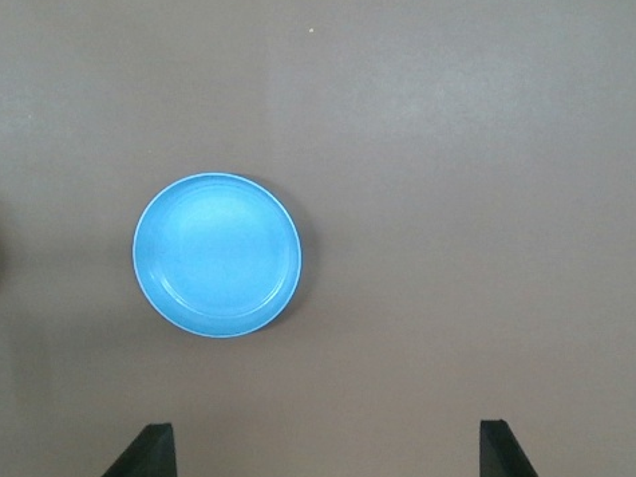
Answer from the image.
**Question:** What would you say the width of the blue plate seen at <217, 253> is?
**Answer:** 19.8 cm

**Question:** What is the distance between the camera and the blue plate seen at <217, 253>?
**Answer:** 62.3 cm

